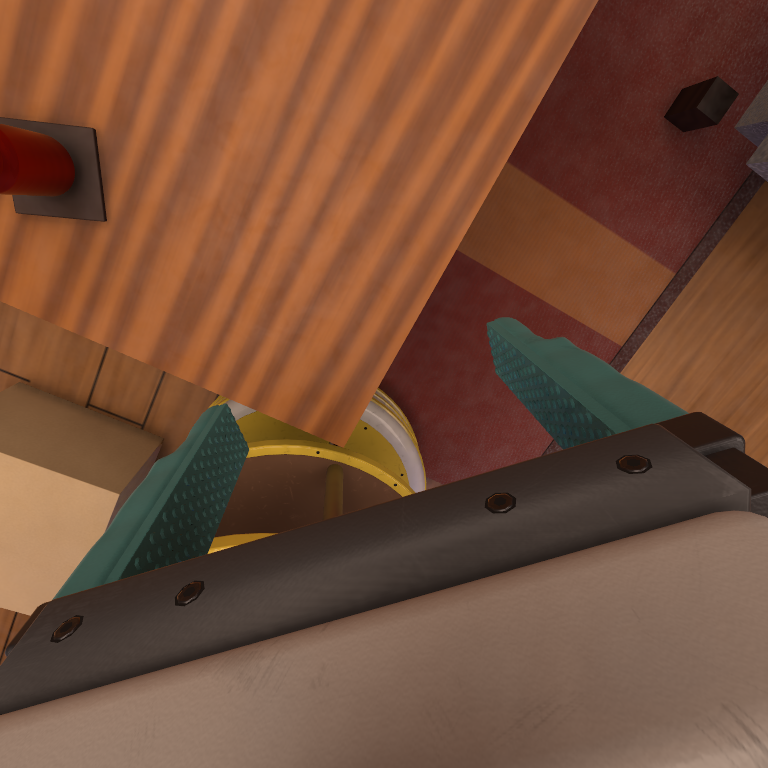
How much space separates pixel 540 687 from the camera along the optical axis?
4.2cm

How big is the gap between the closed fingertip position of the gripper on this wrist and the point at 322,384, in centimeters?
46.0

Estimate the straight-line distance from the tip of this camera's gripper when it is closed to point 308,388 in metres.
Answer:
0.465

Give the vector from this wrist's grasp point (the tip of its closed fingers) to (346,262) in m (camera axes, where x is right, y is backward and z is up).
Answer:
(-0.041, -0.392, 0.161)

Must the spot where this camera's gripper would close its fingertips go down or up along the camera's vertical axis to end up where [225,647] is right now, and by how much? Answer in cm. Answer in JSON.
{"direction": "down", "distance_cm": 3.4}

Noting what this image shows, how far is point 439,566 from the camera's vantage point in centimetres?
6.0

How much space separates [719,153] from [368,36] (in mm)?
933

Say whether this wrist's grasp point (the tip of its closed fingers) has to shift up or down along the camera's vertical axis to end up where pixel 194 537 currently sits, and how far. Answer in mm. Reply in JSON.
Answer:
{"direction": "down", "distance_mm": 44}

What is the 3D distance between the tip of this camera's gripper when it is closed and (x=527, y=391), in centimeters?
6.9

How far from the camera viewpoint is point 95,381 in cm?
110.2

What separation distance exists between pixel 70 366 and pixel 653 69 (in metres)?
1.479

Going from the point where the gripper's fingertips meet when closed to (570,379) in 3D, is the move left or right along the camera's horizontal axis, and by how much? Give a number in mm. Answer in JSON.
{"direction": "right", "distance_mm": 58}

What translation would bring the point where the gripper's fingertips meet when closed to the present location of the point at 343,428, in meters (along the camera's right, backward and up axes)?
(-0.053, -0.482, -0.066)

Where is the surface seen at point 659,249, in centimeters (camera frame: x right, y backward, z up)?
(66.5, -106.5, 32.5)

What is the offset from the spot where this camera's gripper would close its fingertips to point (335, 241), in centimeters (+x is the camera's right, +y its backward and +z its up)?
(-5.4, -38.2, 18.5)

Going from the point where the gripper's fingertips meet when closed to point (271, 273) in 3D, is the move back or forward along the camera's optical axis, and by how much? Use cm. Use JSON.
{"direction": "forward", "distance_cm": 39.0}

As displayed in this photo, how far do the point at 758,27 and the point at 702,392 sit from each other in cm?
84.1

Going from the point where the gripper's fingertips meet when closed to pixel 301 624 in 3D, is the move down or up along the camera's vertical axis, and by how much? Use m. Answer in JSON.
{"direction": "down", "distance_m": 0.030}

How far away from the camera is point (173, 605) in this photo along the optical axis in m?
0.068

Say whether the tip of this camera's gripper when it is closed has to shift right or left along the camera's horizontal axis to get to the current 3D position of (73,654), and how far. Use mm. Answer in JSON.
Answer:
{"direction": "left", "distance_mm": 37}
